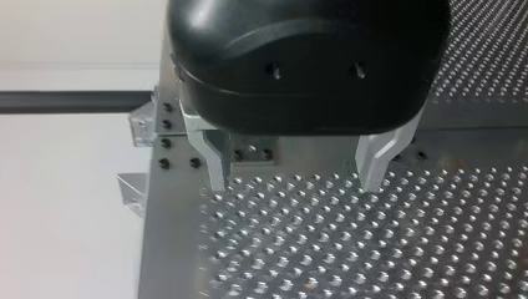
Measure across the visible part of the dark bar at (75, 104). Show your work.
Physical span ≈ 2.8 cm
Opposite edges: (75, 91), (75, 112)
Span in pixels = 112 − 91 = 21 px
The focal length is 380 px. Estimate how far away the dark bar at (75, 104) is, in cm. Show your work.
Distance = focal length × physical span / span in pixels = 380 × 2.8 / 21 = 50.7 cm
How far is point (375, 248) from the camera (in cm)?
32.7
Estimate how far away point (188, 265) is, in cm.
29.8
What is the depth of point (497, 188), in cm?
39.5
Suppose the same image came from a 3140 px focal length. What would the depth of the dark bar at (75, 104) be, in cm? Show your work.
Distance = focal length × physical span / span in pixels = 3140 × 2.8 / 21 = 418.7 cm
